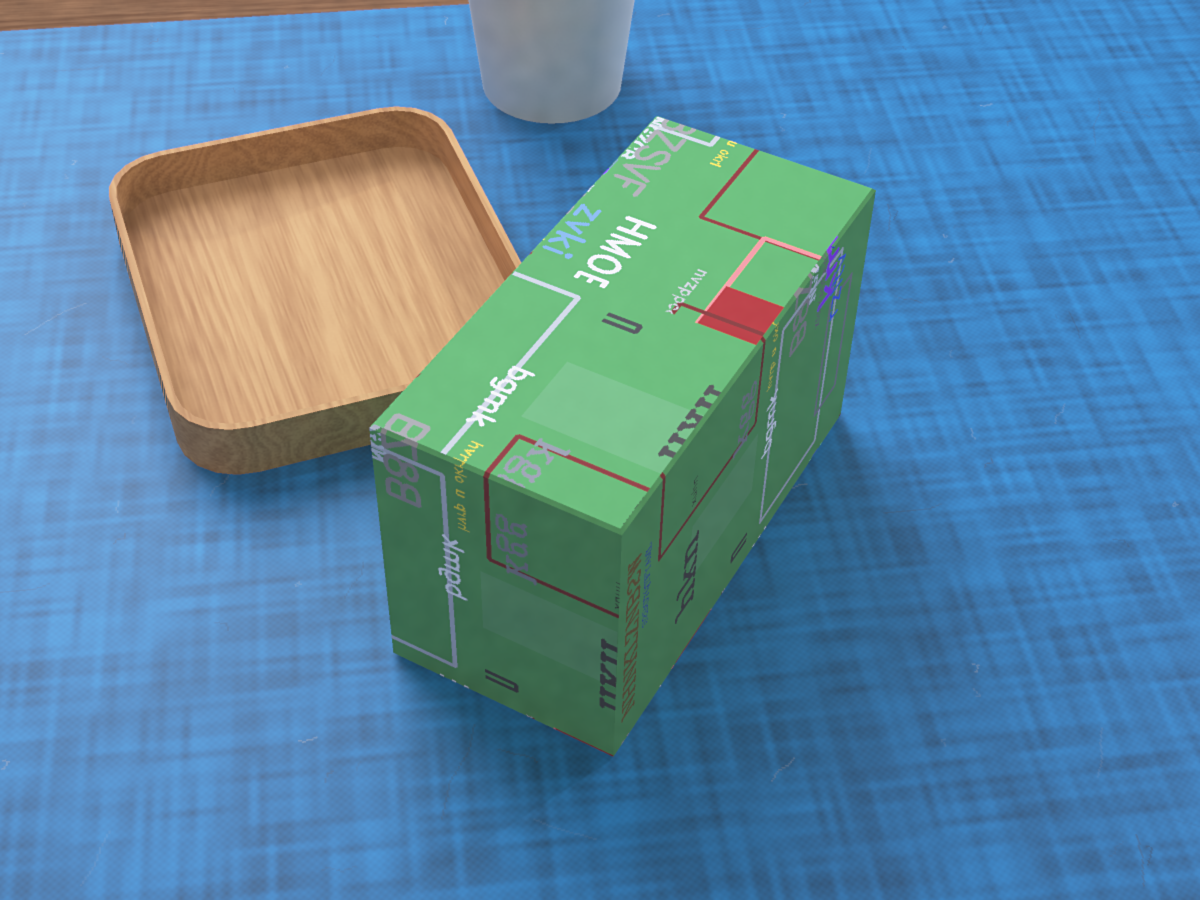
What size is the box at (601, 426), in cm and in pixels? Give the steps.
Physical size ~ 14.9 cm
Edge pixels: (437, 673), (779, 158)
Size in pixels = sqrt((779 - 437)**2 + (673 - 158)**2) = 618 px
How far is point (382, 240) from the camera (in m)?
0.533
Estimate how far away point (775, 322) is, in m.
0.399
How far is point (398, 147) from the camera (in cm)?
56.6
